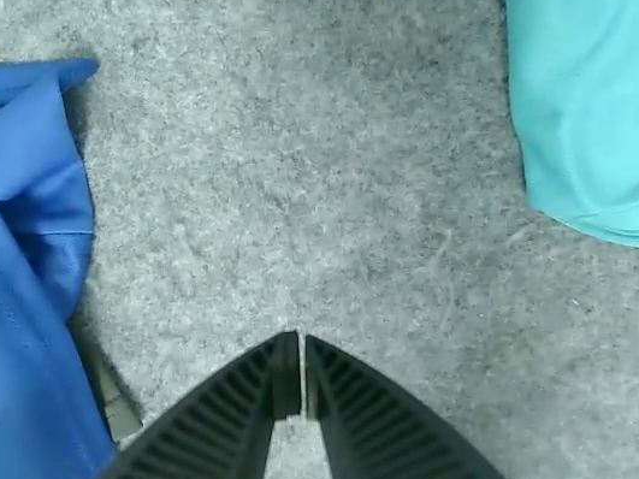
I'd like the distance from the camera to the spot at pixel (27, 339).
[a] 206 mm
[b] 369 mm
a

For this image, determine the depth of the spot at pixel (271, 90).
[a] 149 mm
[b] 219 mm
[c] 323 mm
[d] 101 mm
b

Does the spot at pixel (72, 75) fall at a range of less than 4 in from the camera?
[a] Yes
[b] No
b

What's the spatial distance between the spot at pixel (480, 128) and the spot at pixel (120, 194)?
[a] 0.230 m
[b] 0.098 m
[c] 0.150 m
c

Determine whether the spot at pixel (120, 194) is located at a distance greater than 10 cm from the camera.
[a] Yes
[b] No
a

